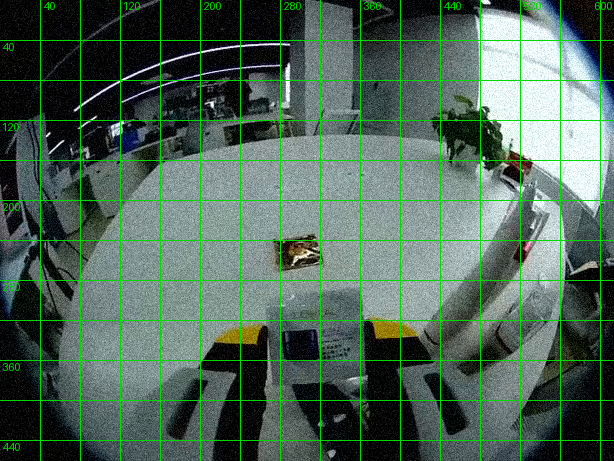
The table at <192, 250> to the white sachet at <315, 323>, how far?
10.3 in
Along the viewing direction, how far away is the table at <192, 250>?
11.3 in
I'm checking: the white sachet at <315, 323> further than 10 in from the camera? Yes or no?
No
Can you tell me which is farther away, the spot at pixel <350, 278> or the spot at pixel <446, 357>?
The spot at pixel <350, 278>
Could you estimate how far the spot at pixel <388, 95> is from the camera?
97.5 in
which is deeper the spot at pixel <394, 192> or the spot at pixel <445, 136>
The spot at pixel <445, 136>
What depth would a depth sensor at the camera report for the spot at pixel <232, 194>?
17.2 in
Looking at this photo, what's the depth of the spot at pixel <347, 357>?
3.9 in
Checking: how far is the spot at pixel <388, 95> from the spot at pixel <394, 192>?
118.2 in
